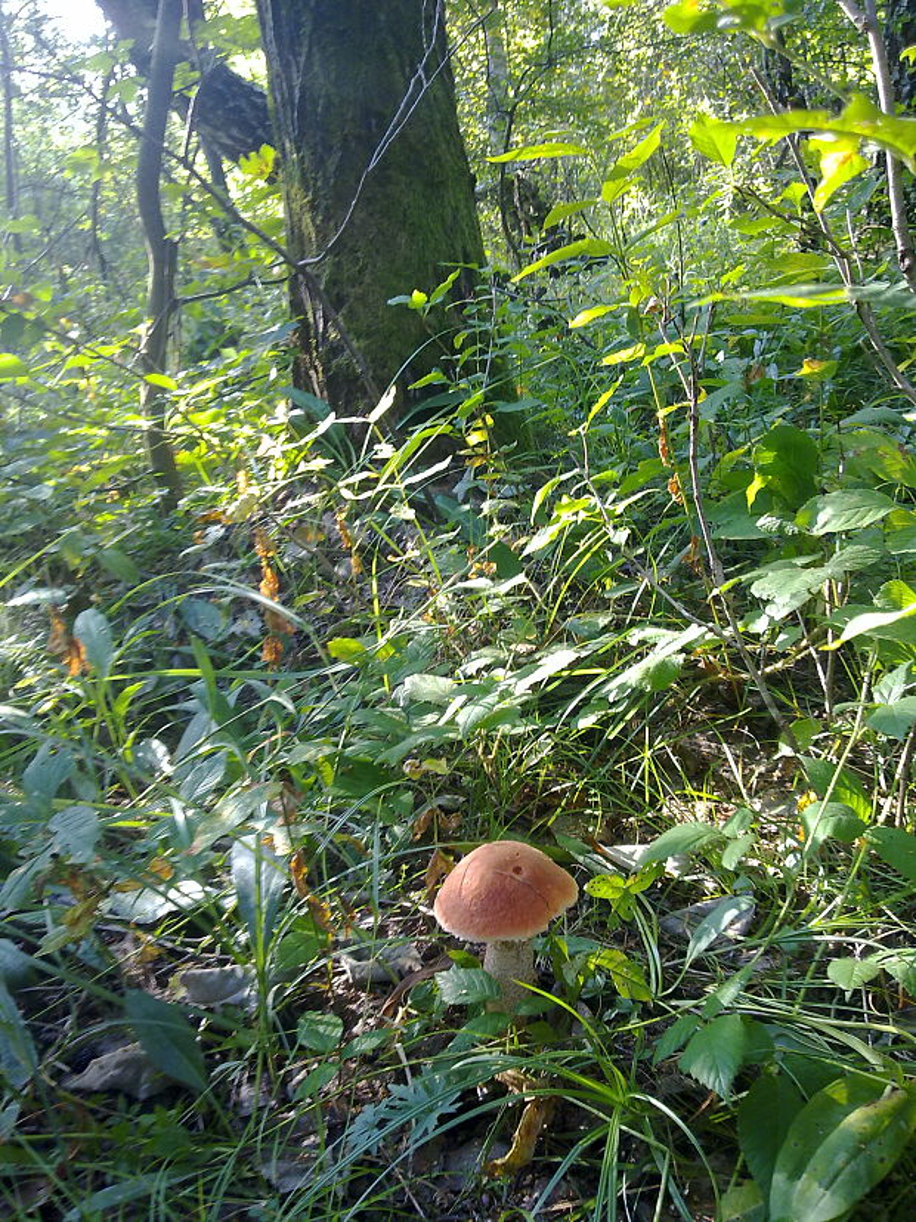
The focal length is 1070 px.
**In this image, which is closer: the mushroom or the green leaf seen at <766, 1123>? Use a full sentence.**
Measured from the camera, the closer of the mushroom and the green leaf seen at <766, 1123> is the green leaf.

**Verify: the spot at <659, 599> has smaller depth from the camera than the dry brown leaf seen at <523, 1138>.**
No.

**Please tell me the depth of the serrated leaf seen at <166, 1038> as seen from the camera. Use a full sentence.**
The distance from the camera to the serrated leaf seen at <166, 1038> comes out to 816 mm.

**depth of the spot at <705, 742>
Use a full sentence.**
The camera is separated from the spot at <705, 742> by 1037 mm.

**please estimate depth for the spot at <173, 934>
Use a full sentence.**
The spot at <173, 934> lies at roughly 982 mm from the camera.

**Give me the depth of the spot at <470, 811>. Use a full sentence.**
The camera is separated from the spot at <470, 811> by 1015 mm.

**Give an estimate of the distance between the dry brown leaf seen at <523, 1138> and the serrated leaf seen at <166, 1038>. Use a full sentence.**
The dry brown leaf seen at <523, 1138> and the serrated leaf seen at <166, 1038> are 282 mm apart.

